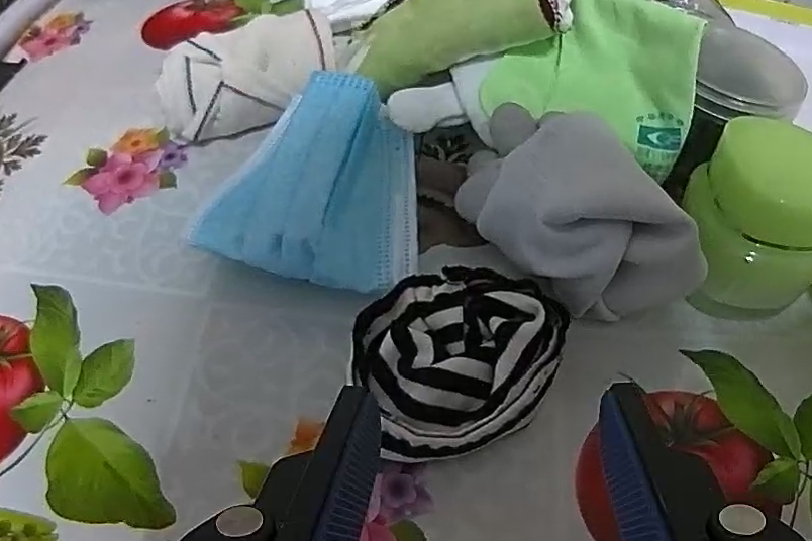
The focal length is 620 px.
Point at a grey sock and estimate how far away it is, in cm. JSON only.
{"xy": [575, 221], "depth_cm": 18.7}
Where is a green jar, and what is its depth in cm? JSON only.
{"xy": [767, 211], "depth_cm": 18.4}
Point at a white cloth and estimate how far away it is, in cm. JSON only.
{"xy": [246, 75], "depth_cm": 23.6}
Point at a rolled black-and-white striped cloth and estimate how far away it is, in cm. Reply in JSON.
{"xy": [459, 362], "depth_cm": 17.5}
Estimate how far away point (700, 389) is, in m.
0.199
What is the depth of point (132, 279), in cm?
20.5
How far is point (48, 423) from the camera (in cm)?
16.1
